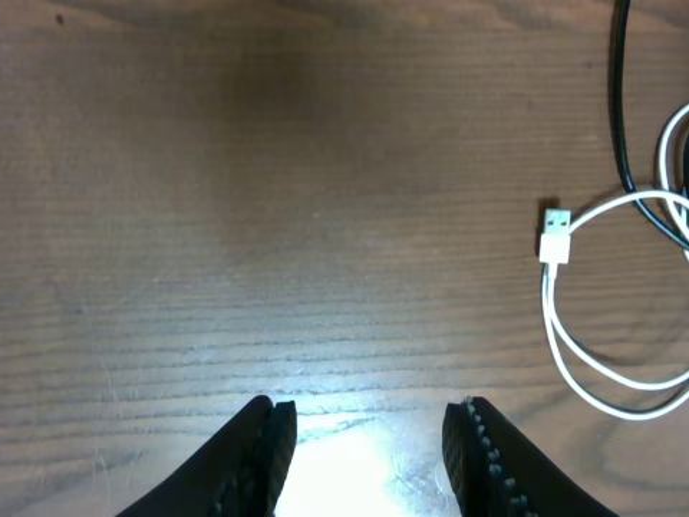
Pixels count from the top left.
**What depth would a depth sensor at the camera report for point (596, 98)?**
Estimated at 22.8 centimetres.

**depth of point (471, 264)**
About 22.5 centimetres from the camera.

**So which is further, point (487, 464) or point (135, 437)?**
Point (135, 437), by depth.

